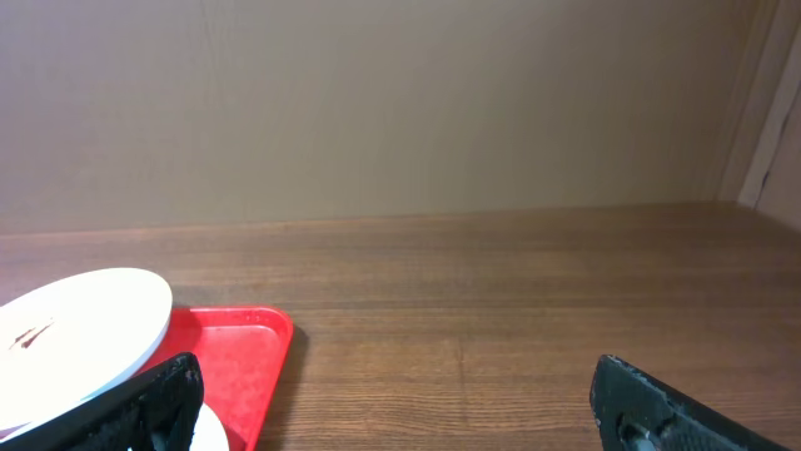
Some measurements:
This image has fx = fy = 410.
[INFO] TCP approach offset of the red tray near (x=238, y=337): 0.233 m
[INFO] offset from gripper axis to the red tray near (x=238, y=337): Left by 0.152 m, down by 0.187 m
